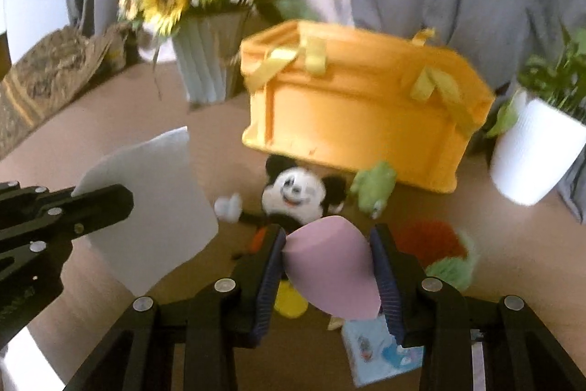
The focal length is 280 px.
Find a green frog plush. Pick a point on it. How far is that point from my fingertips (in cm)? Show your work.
Where the fingertips would meet: at (328, 234), depth ≈ 12.9 cm
Green frog plush: at (372, 185), depth ≈ 29.1 cm
Ahead = object depth − fingertip depth = 29.1 − 12.9 = 16.2 cm
Right of the fingertips ≈ 4.7 cm
Down from the fingertips ≈ -0.7 cm
Total distance = √(ahead² + right² + down²) = √(16.2² + 4.7² + (-0.7)²) = 16.9 cm
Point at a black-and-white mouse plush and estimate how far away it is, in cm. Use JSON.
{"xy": [295, 197], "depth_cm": 25.1}
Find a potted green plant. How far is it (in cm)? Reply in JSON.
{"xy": [543, 127], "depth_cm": 27.2}
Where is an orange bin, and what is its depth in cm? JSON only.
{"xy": [351, 114], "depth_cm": 31.6}
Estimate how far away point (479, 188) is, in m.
0.364
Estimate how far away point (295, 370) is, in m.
0.168
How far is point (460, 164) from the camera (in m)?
0.404
